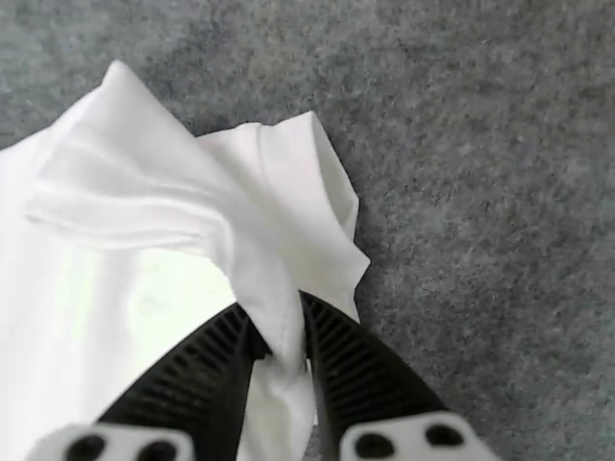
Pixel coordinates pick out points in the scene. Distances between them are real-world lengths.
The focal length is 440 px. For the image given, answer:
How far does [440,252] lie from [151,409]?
12.3 cm

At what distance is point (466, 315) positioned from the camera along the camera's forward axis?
17.7cm

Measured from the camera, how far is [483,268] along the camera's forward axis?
0.563 feet

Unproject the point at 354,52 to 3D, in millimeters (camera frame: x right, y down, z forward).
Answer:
(19, -60, 150)

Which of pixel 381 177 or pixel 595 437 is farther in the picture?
pixel 595 437

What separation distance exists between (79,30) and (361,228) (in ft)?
0.39

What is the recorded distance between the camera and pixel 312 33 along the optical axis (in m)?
0.15

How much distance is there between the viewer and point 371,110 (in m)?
0.15

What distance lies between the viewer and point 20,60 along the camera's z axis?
0.486 ft

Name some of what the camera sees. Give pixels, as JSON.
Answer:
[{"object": "white shirt", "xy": [145, 240]}]

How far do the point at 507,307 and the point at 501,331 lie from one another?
0.035 feet

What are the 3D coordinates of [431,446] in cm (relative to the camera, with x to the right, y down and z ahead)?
(2.2, 3.6, 7.2)

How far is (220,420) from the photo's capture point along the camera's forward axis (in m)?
0.08

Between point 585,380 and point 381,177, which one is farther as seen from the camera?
point 585,380

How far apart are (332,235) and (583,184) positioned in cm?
9.6

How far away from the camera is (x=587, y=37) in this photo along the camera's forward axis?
0.493ft

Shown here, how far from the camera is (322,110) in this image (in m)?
0.15

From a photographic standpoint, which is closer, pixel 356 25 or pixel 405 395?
pixel 405 395
